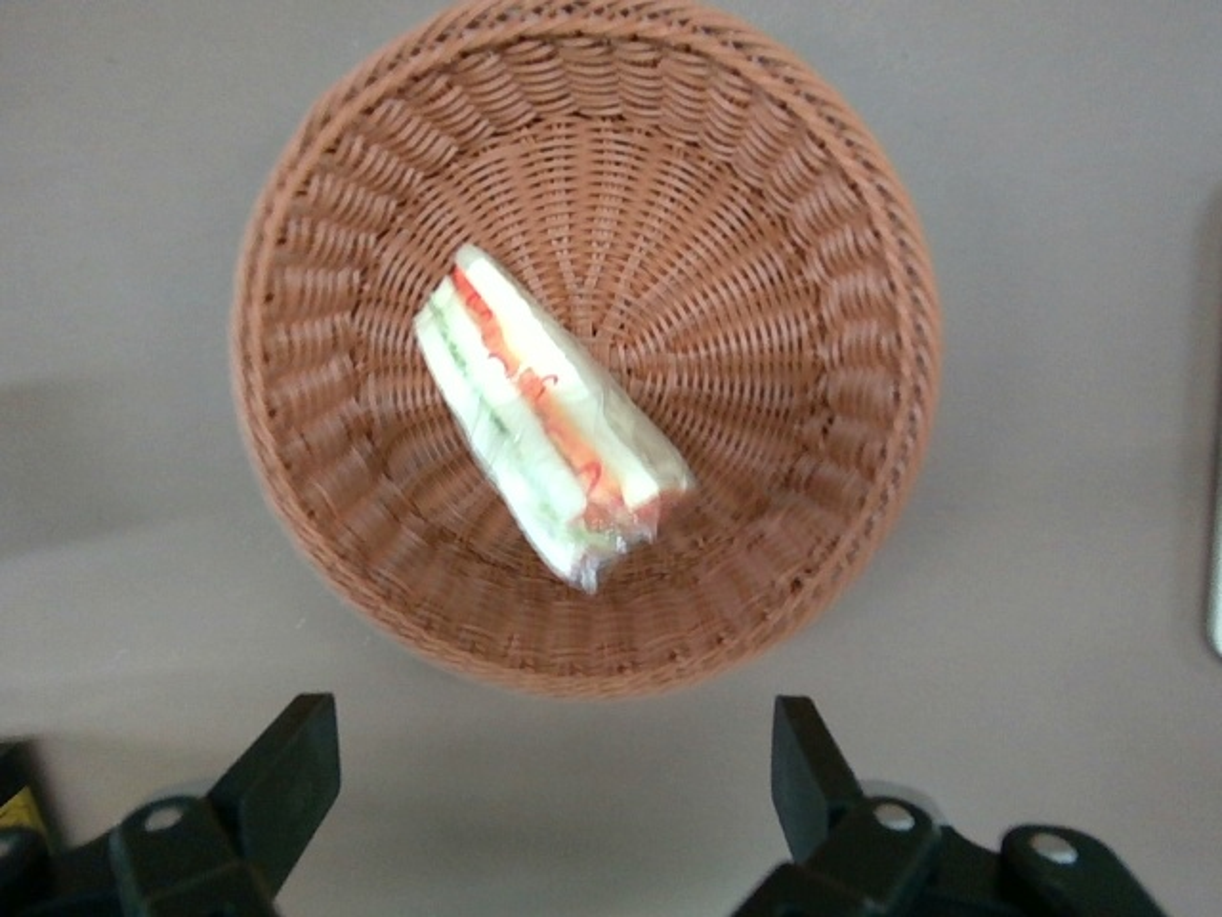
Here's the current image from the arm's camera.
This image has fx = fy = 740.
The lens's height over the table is 359 mm.
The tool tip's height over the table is 214 mm.
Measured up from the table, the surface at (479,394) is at 77 mm.
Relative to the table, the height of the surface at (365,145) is 39 mm.
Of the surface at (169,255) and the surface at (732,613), the surface at (169,255) is lower.
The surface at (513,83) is 31 mm above the table.
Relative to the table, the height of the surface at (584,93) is 22 mm.
